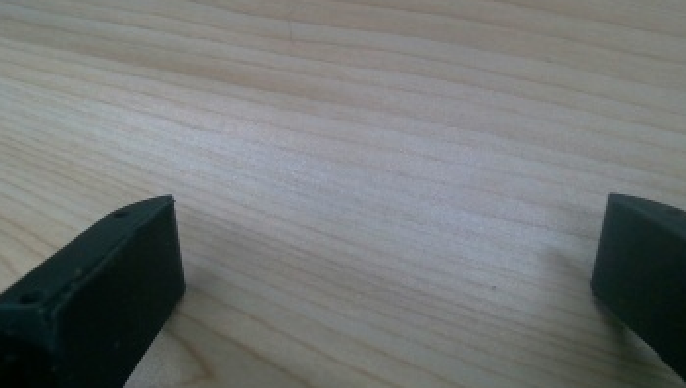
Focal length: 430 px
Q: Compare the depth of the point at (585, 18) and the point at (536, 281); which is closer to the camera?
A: The point at (536, 281).
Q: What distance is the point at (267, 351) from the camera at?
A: 11.9 centimeters.
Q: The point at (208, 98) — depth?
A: 14.9 centimeters.
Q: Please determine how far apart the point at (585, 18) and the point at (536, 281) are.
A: 10.5 centimeters.
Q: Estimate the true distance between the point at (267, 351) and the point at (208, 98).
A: 8.7 centimeters.
